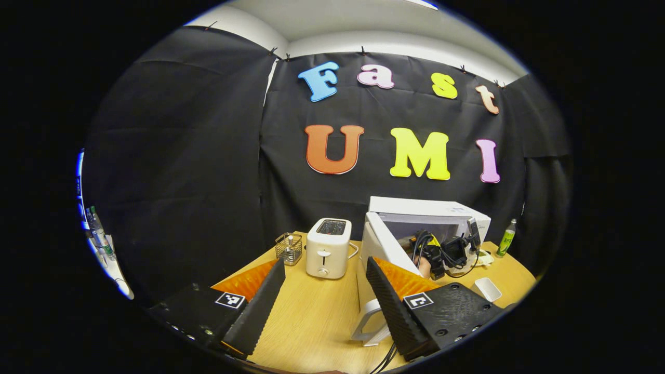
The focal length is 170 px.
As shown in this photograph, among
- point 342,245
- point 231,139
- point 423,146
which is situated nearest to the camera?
point 342,245

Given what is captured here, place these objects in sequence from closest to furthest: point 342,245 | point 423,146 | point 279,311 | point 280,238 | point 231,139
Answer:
point 279,311 < point 342,245 < point 280,238 < point 231,139 < point 423,146

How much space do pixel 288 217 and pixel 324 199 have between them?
24.1cm

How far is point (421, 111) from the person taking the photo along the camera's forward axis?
0.72 m

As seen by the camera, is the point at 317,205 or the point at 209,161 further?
the point at 317,205

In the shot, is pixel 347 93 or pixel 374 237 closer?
pixel 374 237

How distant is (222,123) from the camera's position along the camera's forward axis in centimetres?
57.6

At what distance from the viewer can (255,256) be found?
0.80m

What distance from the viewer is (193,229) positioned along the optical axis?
20.28 inches

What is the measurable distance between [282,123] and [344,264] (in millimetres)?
798

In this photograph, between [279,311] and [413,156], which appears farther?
[413,156]

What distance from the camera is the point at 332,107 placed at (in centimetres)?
79.5

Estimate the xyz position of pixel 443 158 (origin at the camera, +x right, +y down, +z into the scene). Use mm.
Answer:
(593, -186, 717)

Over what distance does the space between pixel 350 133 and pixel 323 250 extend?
0.65 meters

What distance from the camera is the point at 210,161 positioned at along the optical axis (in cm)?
56.7

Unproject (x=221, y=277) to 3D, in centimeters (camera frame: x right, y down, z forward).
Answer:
(-57.4, 51.6, 60.8)

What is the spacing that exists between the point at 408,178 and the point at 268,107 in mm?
857

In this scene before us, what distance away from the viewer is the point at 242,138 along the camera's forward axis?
2.233ft

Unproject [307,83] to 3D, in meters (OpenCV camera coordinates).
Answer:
(-0.142, -0.716, 0.789)

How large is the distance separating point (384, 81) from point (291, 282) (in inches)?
44.78

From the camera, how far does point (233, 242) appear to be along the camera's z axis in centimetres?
68.9

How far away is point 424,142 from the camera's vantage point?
73.6 centimetres

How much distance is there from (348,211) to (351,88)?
2.522 ft
